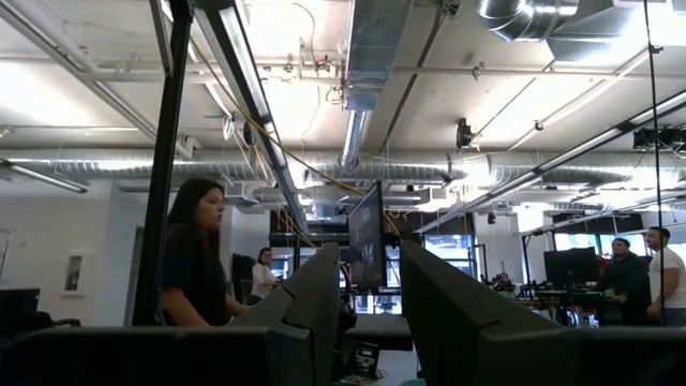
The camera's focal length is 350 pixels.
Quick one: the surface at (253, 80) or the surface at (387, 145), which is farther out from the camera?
Probably the surface at (387, 145).

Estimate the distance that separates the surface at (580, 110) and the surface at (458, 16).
Approximately 6.2 ft.

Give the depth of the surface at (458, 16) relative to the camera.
7.9 ft or so.

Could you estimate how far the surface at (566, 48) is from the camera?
6.8 ft.

